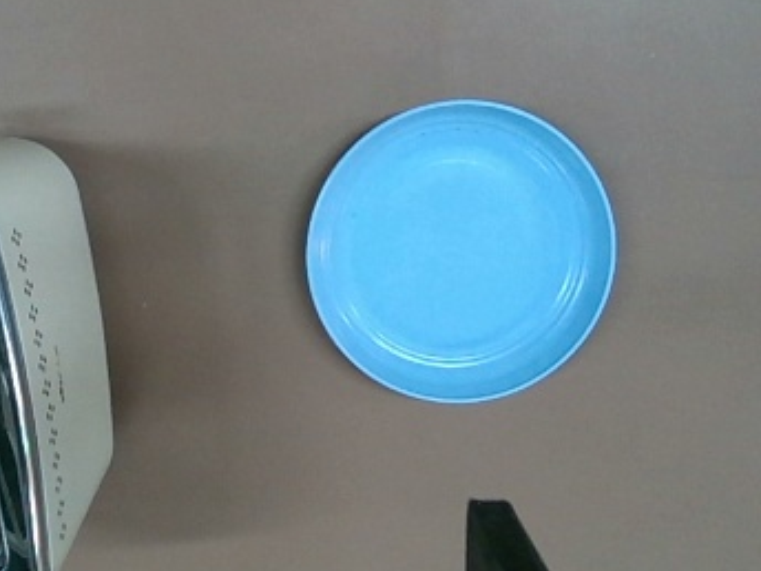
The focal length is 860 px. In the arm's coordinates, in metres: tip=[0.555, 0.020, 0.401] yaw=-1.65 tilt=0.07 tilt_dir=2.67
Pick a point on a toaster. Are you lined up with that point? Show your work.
Toaster: at (56, 297)
Going straight down, the gripper lands at: (273, 194)
Error right in the image ~ -0.116 m
Error up in the image ~ -0.037 m
Image right, in the arm's axes = (cos(yaw), sin(yaw)) = (cos(-1.65), sin(-1.65)) = (-0.079, -0.997)
Image up, in the arm's axes = (-sin(yaw), cos(yaw)) = (0.997, -0.079)
Move = error right * image right + error up * image up = -0.116 * (-0.079, -0.997) + (-0.037) * (0.997, -0.079) = (-0.028, 0.119) m
New position = tip + move = (0.555, 0.020) + (-0.028, 0.119) = (0.527, 0.139) m
Length of the move = sqrt((-0.028)**2 + 0.119**2) = 0.122 m
Lined up (within 0.02 m)? 0.122 >= 0.02, so no
